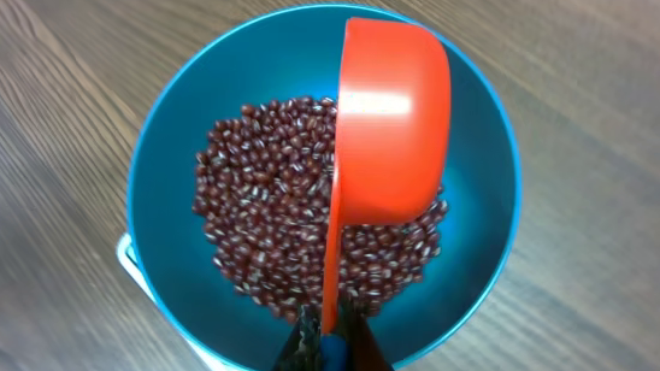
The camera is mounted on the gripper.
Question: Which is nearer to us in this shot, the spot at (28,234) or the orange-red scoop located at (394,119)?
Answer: the orange-red scoop located at (394,119)

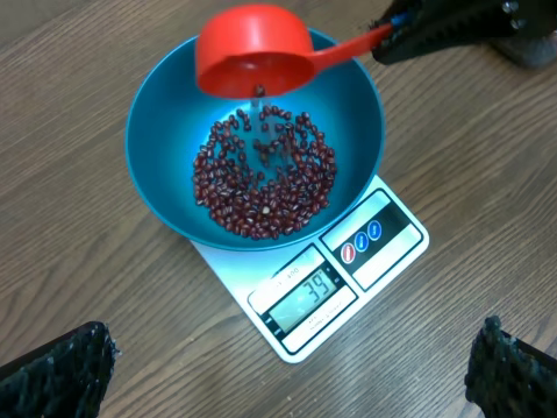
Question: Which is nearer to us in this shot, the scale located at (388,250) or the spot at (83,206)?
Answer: the scale located at (388,250)

